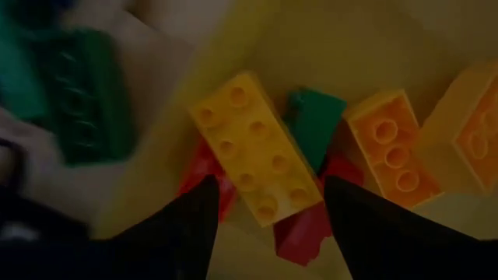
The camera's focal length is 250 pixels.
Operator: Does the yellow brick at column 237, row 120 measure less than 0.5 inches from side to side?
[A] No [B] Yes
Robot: [A]
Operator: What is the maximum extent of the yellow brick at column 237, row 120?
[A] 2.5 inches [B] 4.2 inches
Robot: [A]
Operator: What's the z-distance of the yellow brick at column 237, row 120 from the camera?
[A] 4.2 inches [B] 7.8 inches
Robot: [A]
